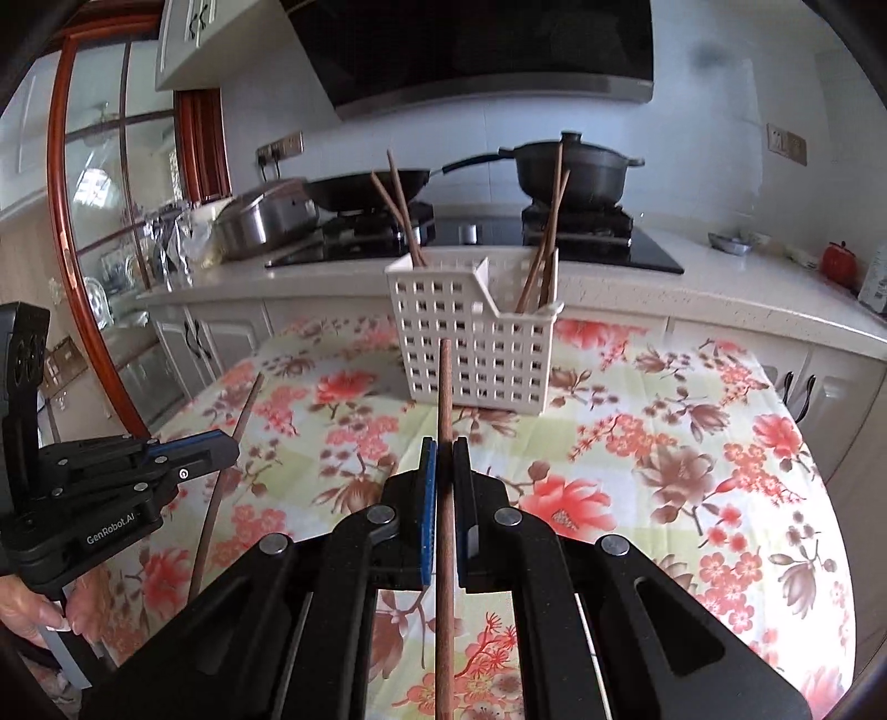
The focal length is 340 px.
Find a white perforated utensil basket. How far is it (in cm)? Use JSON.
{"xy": [454, 298], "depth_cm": 28.7}
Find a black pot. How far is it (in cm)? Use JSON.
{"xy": [596, 168], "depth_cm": 48.6}
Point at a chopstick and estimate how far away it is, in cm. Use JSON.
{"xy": [404, 208], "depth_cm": 31.0}
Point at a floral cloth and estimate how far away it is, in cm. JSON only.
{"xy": [679, 451], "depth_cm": 26.0}
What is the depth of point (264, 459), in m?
0.306
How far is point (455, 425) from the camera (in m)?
0.333
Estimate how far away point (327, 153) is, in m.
0.989
